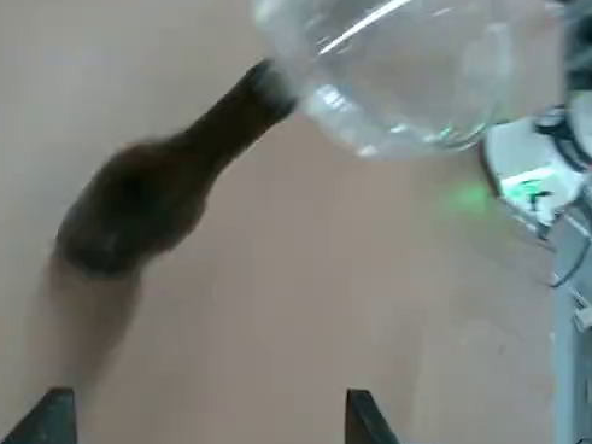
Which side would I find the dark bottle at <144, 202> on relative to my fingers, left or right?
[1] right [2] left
[2] left

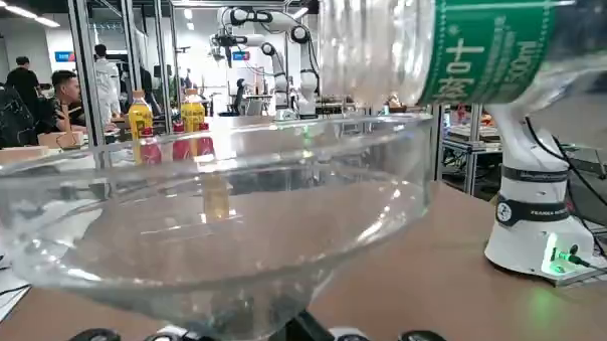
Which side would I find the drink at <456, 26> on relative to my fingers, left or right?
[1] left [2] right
[2] right

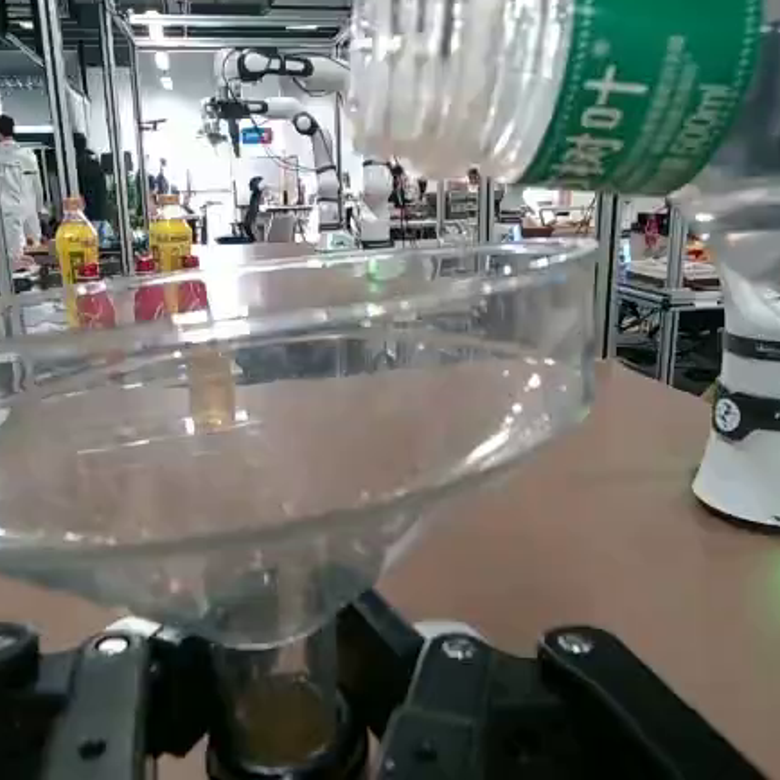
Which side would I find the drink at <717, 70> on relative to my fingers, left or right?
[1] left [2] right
[2] right

